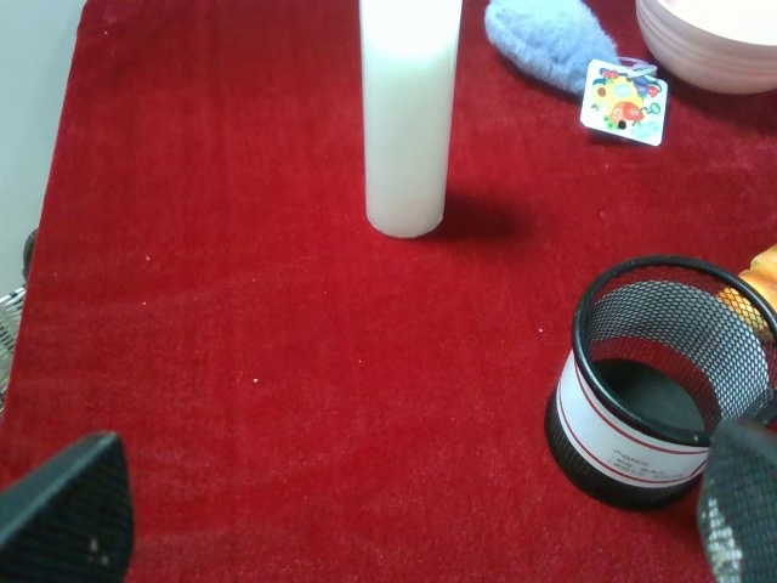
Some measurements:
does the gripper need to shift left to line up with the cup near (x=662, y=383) nope
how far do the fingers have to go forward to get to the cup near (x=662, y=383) 239 mm
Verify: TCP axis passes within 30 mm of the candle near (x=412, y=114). yep
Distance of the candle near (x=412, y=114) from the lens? 372 mm
